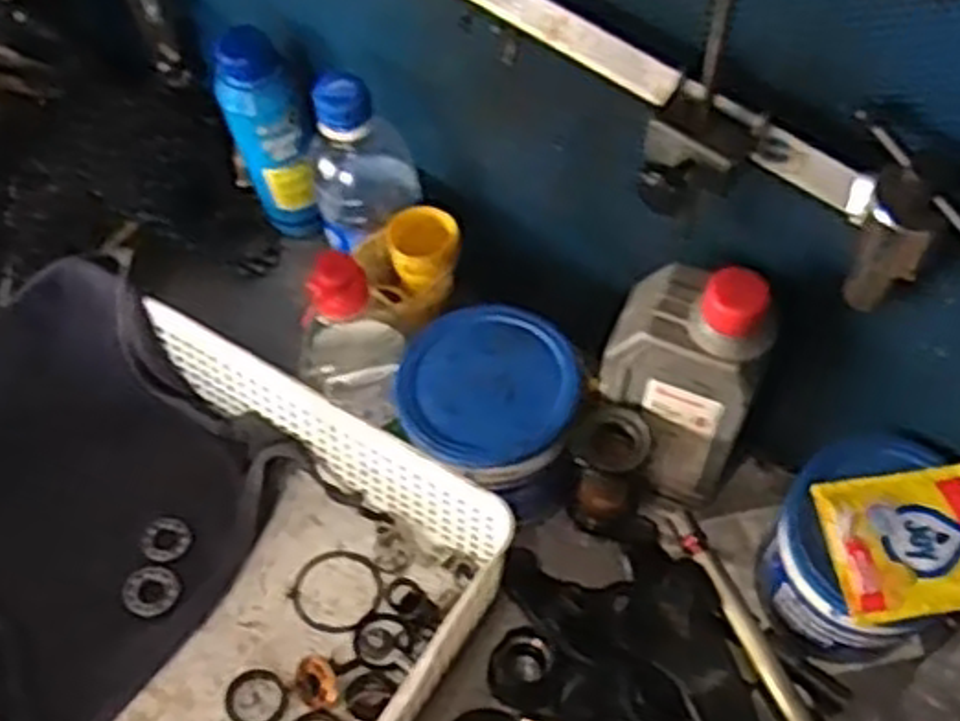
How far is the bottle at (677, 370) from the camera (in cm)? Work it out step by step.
Opposite edges: (753, 269), (658, 493)
Actual span ≈ 13.5 cm
Span in pixels = sqrt((753 - 658)^2 + (493 - 269)^2) = 243 px
Focal length ≈ 1080 px
Depth = focal length * actual span / span in pixels = 1080 * 13.5 / 243 = 60.0 cm
